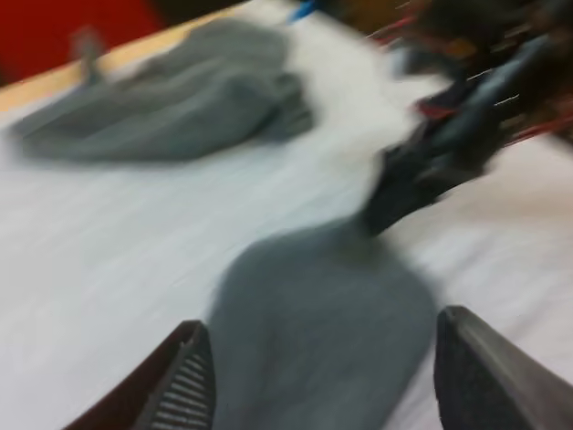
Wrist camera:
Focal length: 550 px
farther one between the point at (x=518, y=217) and the point at (x=222, y=386) = point at (x=518, y=217)
estimated depth of the point at (x=223, y=173) (mm) = 509
the point at (x=95, y=219) depth (from camera) (mm) = 482
the point at (x=216, y=116) depth value (mm) = 543
range the point at (x=95, y=219) to the point at (x=37, y=123) (mm) = 115
